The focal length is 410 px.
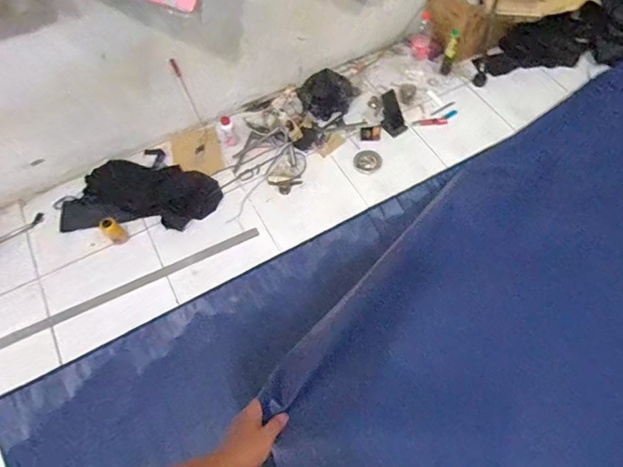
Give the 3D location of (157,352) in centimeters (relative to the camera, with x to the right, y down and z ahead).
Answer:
(-49.2, 38.5, 137.5)

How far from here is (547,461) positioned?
0.746m

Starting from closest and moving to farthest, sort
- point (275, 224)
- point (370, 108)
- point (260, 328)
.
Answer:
point (260, 328) < point (275, 224) < point (370, 108)

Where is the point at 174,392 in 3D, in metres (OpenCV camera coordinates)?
(-0.442, 0.516, 1.380)

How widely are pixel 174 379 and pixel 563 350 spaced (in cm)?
115.5

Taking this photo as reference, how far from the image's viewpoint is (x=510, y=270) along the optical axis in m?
1.105

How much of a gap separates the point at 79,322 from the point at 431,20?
199.2 centimetres

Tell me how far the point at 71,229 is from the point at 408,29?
5.555ft

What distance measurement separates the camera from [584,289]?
1.093 meters

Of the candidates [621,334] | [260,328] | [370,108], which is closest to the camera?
[621,334]

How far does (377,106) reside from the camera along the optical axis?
73.13 inches

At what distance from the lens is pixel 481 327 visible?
97.8cm

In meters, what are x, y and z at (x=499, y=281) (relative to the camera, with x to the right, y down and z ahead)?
(0.515, 0.130, 1.079)

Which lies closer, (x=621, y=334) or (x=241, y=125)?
(x=621, y=334)

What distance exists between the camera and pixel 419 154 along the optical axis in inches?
68.72

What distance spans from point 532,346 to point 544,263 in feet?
0.989

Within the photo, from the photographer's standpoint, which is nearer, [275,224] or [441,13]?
[275,224]

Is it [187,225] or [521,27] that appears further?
[521,27]

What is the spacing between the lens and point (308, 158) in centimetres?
174.9

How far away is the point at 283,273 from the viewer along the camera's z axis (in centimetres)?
146.8

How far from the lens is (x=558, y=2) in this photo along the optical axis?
173.2 centimetres

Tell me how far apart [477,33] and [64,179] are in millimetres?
1892

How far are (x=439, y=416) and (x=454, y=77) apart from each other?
166.4cm
